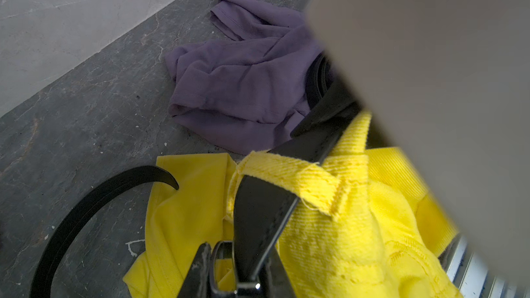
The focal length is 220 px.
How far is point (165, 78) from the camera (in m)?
0.459
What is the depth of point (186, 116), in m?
0.391
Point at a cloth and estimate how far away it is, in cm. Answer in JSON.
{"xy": [238, 100], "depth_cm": 39.8}
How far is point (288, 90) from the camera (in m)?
0.378
